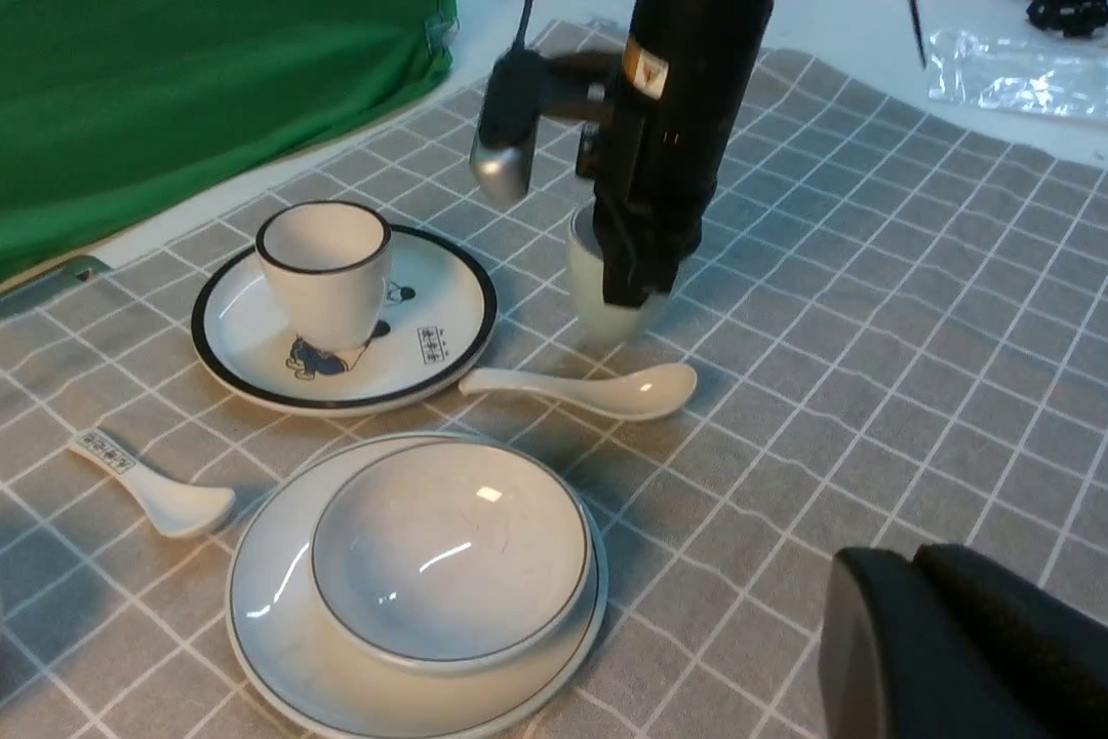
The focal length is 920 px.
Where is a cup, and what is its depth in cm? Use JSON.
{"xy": [320, 242], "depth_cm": 56.3}
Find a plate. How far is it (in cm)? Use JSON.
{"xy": [303, 381], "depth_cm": 56.4}
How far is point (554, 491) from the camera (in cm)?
45.5
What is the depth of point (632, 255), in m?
0.458
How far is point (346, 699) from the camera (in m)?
0.409
